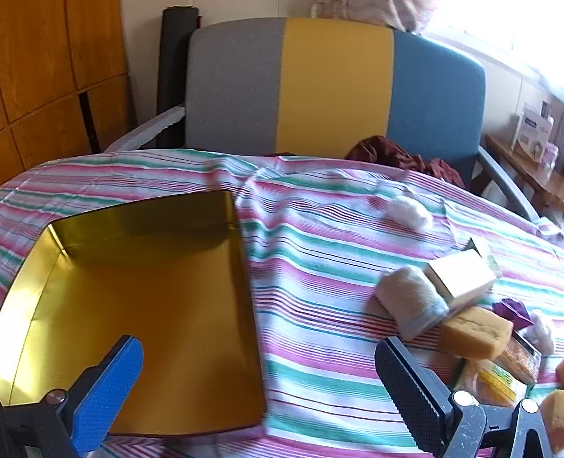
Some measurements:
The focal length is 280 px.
Which sits in front relative to the camera, the white fluffy ball at x=407, y=212 or the rolled beige sock at x=410, y=296? -> rolled beige sock
Depth to pixel x=286, y=270, please. Answer in mm. Leave out the unit. -> 295
What's the camera's distance to the dark red cloth at x=392, y=156 in mm? Leave out the unit. -> 648
What's the depth to the chair at x=333, y=88 in mm? Leave out the unit. -> 849
